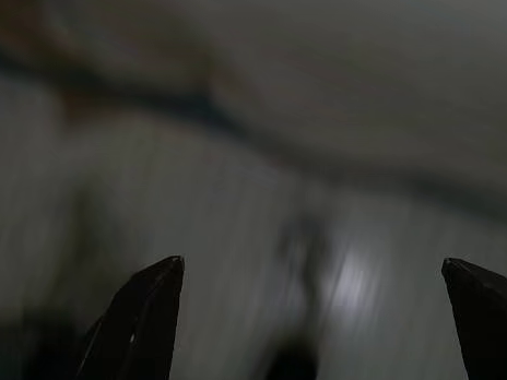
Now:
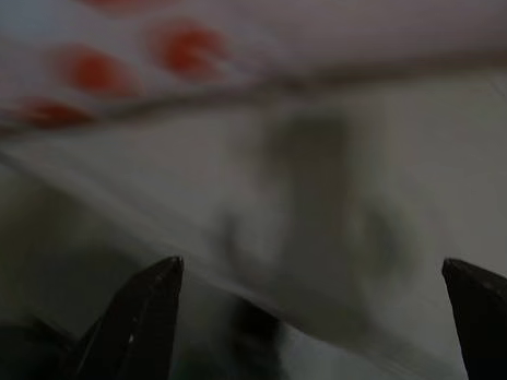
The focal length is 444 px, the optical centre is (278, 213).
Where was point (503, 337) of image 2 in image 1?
on the gripper
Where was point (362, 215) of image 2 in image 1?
out of view
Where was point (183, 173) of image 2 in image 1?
out of view
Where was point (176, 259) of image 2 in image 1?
on the gripper
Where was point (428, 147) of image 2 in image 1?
out of view
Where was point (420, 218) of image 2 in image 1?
out of view
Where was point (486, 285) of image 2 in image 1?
on the gripper
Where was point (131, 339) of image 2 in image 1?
on the gripper
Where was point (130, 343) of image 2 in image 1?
on the gripper
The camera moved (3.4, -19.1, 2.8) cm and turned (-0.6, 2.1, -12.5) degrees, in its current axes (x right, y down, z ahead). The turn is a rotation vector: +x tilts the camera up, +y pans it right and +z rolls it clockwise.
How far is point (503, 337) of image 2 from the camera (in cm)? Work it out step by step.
Match in image 1: it moves with the camera, so can't triangulate
Estimated depth ≈ 8.4 cm
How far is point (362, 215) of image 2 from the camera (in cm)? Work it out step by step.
Match in image 1: out of view, so can't triangulate
Estimated depth ≈ 28.0 cm
